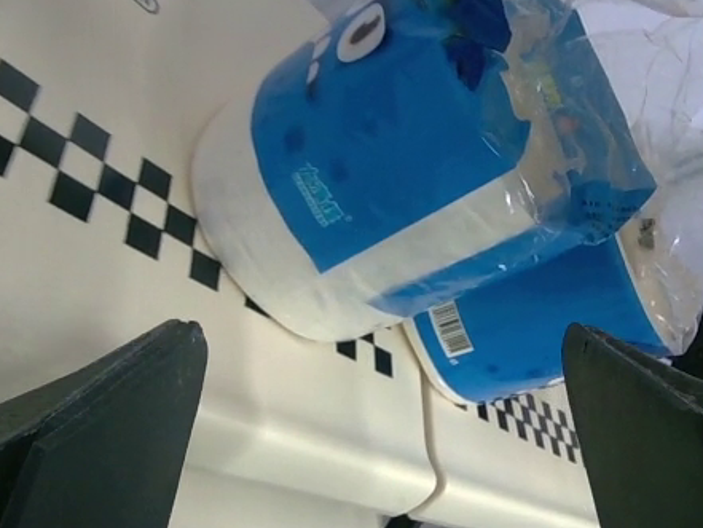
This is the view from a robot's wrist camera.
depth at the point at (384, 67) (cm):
17.7
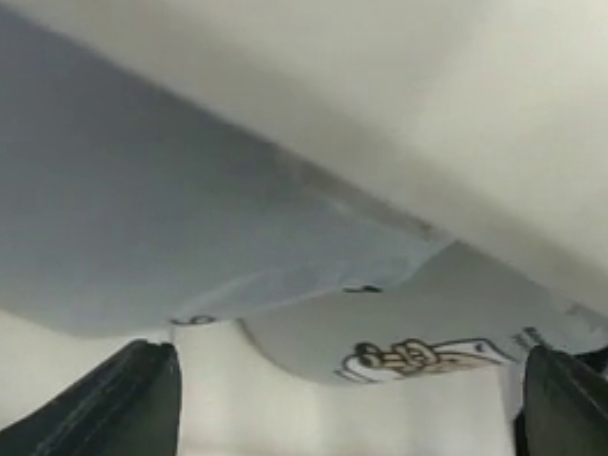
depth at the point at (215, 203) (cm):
18.9
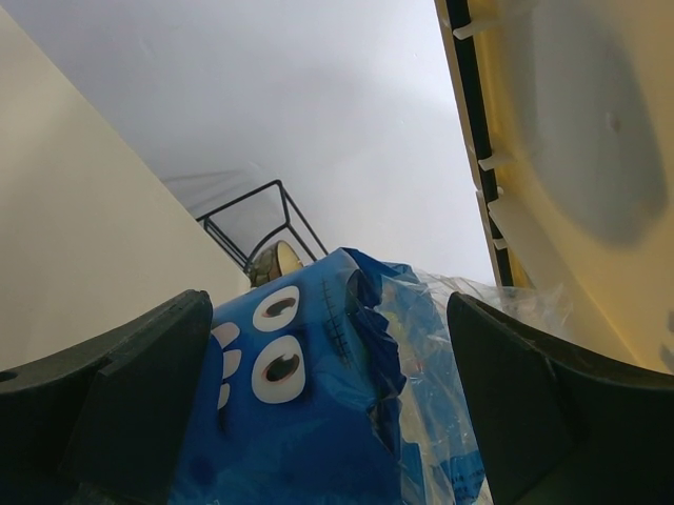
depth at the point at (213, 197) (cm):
53.9
